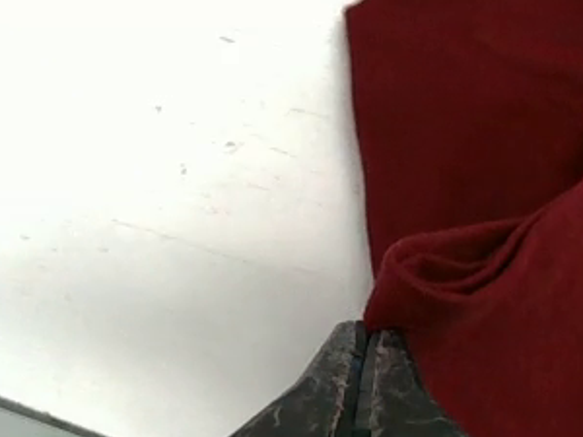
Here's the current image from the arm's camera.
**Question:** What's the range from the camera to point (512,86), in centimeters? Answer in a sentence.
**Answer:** That's 29.1 cm.

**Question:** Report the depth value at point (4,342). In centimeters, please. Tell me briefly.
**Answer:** Close to 34.2 cm.

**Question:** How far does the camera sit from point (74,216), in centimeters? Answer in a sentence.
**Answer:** It's 33.7 cm away.

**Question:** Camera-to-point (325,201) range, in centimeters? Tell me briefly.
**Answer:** Around 31.5 cm.

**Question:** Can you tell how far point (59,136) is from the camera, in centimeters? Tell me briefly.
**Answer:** Around 33.9 cm.

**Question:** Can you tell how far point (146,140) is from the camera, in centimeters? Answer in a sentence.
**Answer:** It's 33.1 cm away.

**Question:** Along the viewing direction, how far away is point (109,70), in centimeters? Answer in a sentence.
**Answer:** I'd say 33.5 cm.

